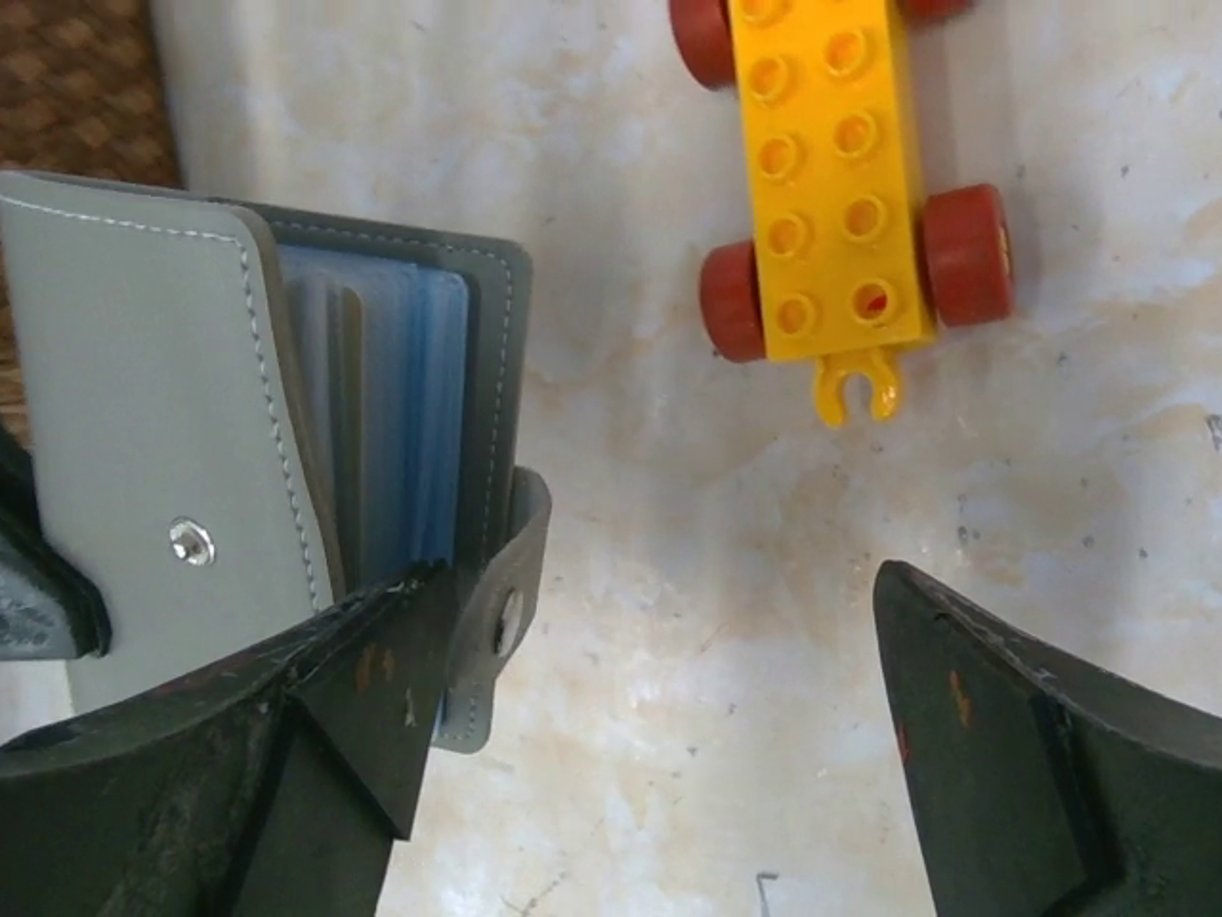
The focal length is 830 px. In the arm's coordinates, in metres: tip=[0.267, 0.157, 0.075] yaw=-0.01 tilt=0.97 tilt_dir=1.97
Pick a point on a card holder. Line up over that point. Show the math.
Card holder: at (270, 352)
Going straight down, the gripper lands at: (787, 546)
Gap right in the picture: about -0.025 m
Gap up in the picture: about 0.036 m
Picture right, in the arm's axes = (cos(yaw), sin(yaw)) = (cos(-0.01), sin(-0.01)) = (1.000, -0.010)
Picture up, in the arm's axes = (-sin(yaw), cos(yaw)) = (0.010, 1.000)
Move = gap right * picture right + gap up * picture up = -0.025 * (1.000, -0.010) + 0.036 * (0.010, 1.000) = (-0.025, 0.036) m
Goal = tip + move = (0.267, 0.157) + (-0.025, 0.036) = (0.242, 0.193) m
Distance to move = sqrt((-0.025)^2 + 0.036^2) = 0.044 m
Lined up to begin with (within 0.02 m)? 0.044 >= 0.02, so no
